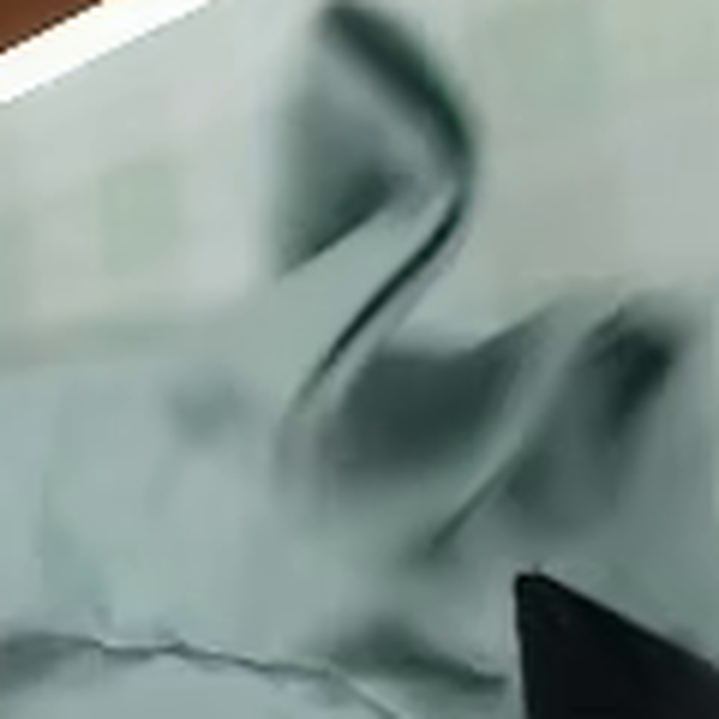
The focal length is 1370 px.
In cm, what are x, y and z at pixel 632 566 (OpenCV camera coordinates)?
(6.8, 5.2, 35.2)

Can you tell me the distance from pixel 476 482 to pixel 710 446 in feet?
0.22

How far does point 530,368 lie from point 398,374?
43mm

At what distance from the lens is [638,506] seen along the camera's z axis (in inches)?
13.87

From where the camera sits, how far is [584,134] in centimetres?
36.7

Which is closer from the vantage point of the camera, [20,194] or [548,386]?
[548,386]

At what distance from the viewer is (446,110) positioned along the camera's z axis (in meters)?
0.40

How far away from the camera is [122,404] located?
0.47m

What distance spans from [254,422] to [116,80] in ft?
0.45

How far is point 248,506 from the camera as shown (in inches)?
17.00

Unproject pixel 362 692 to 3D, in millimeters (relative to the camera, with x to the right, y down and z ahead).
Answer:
(1, 96, 400)

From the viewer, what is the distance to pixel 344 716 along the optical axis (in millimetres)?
404

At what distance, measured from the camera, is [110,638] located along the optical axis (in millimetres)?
467

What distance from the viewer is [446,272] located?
0.39 meters

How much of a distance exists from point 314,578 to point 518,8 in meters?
0.17

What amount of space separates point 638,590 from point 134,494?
0.606 ft

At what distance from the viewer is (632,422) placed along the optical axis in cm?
35.5

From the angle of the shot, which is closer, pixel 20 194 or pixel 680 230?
pixel 680 230

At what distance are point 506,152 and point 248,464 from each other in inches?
5.04

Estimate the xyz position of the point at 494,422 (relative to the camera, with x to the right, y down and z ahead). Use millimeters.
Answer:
(37, 17, 379)
